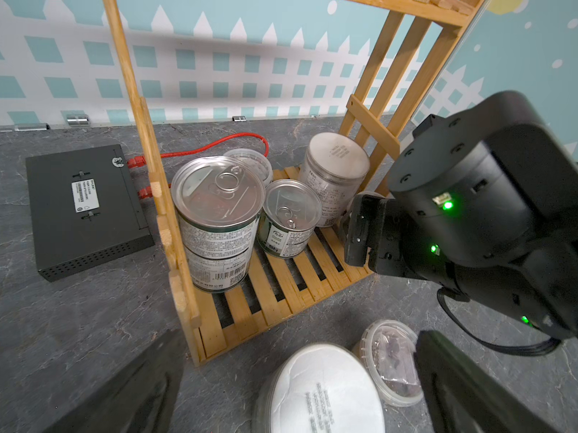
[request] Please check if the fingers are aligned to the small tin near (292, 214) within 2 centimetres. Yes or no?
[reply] no
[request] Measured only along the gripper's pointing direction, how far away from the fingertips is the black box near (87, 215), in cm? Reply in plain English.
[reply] The axial distance from the jaws to the black box is 18.0 centimetres.
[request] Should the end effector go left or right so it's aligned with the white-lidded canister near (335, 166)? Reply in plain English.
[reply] Compared with the jaws, the white-lidded canister near (335, 166) is off to the right.
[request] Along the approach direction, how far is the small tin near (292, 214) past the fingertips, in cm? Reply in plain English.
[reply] The forward offset of the small tin near (292, 214) from the gripper's fingertips along the tool axis is 19.0 centimetres.
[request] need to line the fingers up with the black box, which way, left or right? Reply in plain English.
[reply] The black box lies to the gripper's left.
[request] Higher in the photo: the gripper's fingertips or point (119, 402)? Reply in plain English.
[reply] In the photo, the gripper's fingertips appear higher than point (119, 402).
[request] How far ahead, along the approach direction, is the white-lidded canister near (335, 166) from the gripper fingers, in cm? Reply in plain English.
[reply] Along the gripper's pointing direction, the white-lidded canister near (335, 166) lies ahead of the fingertips by 22.2 centimetres.
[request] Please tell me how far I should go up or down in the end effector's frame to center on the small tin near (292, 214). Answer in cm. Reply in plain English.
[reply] The TCP, moving up or down in the gripper's frame to center on the small tin near (292, 214), needs to go 4.5 centimetres down.
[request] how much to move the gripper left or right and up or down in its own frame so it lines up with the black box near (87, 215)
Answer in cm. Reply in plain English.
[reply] The alignment correction needed for the black box near (87, 215) in the gripper frame is 23.7 centimetres left and 4.1 centimetres down.
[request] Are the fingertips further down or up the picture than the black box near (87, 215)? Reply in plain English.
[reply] In the picture, the fingertips appear further down.
